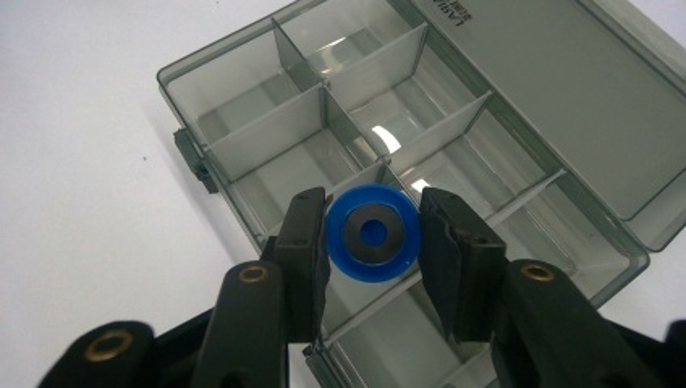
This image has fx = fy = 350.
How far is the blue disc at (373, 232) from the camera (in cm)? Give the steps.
Physical size: about 2.4 cm
Edge pixels: (373, 185), (373, 282)
Size in pixels = 282 - 185 = 97 px
Distance = focal length * physical size / size in pixels = 350 * 2.4 / 97 = 8.7 cm
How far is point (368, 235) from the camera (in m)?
0.088
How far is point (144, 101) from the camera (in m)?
0.209
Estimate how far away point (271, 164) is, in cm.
19.7
